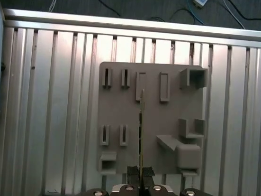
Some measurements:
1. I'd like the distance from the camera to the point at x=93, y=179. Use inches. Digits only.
14.4
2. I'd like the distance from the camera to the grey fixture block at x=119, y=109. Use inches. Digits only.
14.5
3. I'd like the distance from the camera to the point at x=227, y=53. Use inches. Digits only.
15.7
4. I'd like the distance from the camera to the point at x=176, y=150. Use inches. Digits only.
9.3
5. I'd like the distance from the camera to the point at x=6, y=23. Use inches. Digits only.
14.6
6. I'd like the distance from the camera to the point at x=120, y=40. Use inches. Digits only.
15.1
